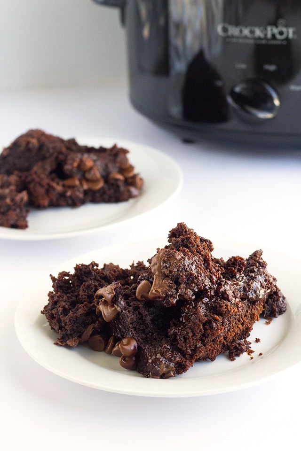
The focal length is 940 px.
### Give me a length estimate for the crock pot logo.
6.5 centimeters

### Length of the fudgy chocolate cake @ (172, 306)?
13.8 centimeters

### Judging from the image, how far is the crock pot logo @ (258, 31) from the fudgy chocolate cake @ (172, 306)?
30.9 centimeters

